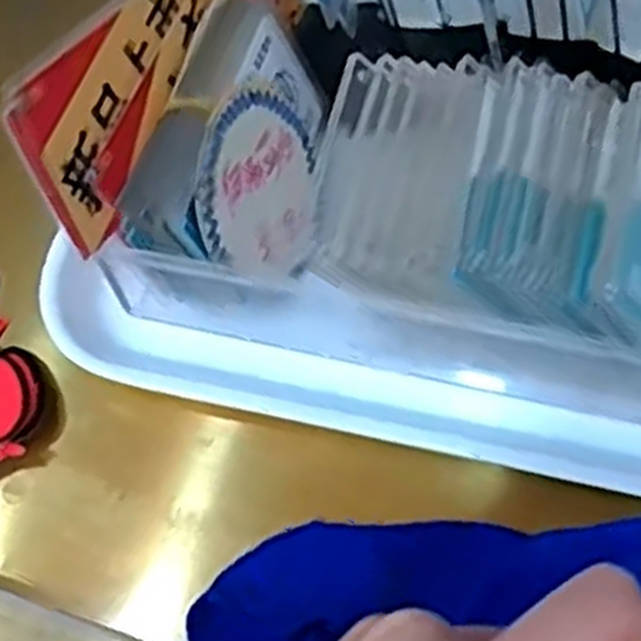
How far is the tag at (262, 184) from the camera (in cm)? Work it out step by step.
Opposite edges: (265, 87), (247, 278)
Actual span ~ 7.1 cm
Apparent span = sqrt((265 - 247)**2 + (278 - 87)**2) = 192 px
Focal length ~ 1000 px
Distance from the camera = focal length * actual span / apparent span = 1000 * 7.1 / 192 = 37.0 cm
